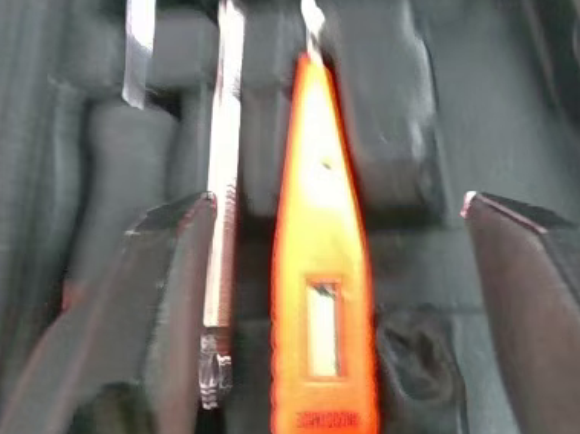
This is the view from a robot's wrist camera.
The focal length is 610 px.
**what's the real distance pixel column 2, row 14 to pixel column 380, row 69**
8.9 cm

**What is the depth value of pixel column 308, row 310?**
10.7 cm

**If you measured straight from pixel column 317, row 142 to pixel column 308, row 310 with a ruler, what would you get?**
3.5 cm

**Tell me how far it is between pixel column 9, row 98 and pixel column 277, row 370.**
8.2 cm

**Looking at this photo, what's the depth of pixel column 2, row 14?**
13.8 cm

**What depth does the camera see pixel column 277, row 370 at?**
10.5 cm

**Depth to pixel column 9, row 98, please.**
12.9 cm

